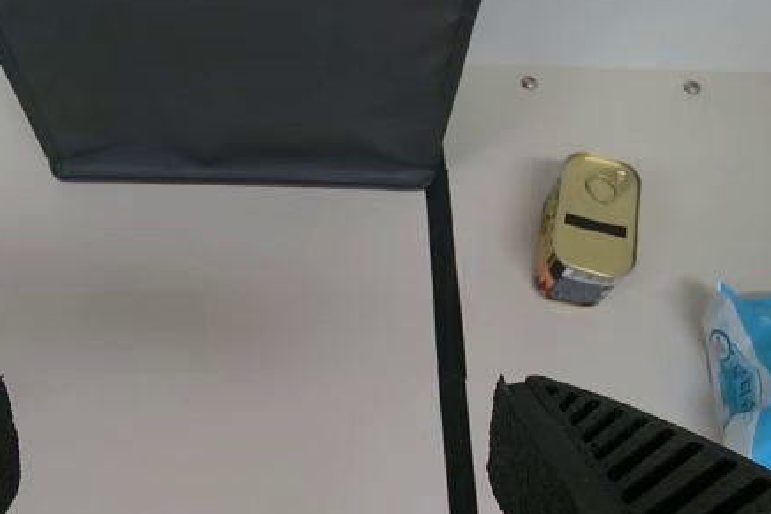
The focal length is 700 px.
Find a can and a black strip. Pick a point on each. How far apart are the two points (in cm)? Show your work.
Can: at (591, 212), depth ≈ 47.5 cm
Black strip: at (441, 288), depth ≈ 50.2 cm
Difference across the image ≈ 11.0 cm
Depth difference = 50.2 - 47.5 = 2.7 cm
Straight-line distance = √(difference across the image² + depth difference²) = √(11.0² + 2.7²) = 11.3 cm
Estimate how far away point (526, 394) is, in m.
0.106
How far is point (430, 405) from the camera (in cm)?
46.5
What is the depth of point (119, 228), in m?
0.517
